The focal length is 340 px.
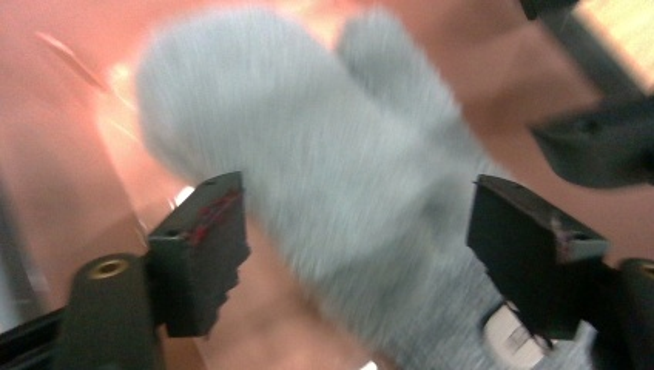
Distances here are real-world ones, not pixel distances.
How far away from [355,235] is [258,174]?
5.0 centimetres

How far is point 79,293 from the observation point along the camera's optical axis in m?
0.059

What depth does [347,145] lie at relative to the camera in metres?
0.164

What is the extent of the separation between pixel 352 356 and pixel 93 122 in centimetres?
17.7

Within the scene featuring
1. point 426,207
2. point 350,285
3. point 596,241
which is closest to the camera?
point 596,241

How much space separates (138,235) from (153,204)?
0.64 inches

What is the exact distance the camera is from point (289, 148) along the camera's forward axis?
0.157 meters

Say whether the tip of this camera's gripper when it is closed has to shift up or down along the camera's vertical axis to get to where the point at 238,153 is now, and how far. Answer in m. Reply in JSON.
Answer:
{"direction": "up", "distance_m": 0.022}

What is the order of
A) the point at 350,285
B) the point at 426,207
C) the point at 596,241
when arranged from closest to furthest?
the point at 596,241 → the point at 350,285 → the point at 426,207

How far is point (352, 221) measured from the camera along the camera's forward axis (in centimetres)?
14.8

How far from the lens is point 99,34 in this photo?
191mm

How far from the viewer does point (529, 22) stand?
0.736ft

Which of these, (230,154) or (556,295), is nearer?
(556,295)

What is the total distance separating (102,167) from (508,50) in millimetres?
250

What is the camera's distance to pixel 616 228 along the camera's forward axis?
0.619 feet

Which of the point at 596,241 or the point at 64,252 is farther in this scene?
the point at 64,252

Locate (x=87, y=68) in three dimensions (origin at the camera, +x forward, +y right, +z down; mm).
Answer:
(190, -137, -67)

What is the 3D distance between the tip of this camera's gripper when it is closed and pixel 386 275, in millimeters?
43

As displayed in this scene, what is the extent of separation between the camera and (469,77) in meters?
0.208

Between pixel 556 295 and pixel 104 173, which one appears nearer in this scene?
pixel 556 295

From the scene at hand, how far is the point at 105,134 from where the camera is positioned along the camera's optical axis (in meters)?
0.176

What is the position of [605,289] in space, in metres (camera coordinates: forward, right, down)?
(0.065, 0.054, 0.020)

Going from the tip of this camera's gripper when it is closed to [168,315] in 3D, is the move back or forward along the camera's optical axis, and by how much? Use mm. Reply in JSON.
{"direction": "back", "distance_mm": 44}

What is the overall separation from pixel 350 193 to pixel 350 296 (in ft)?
0.149

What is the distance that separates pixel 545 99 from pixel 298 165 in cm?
16.5

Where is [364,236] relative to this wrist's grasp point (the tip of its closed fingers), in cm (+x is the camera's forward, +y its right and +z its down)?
(3.2, 0.7, 1.5)

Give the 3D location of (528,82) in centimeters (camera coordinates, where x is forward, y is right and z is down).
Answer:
(21.0, 12.7, -6.5)
